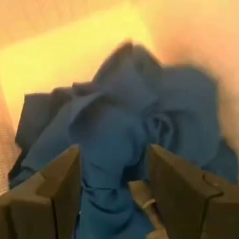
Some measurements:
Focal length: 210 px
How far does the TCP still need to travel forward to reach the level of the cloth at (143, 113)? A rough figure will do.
10 centimeters in the pointing direction.
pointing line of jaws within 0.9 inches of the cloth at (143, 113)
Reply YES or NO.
NO
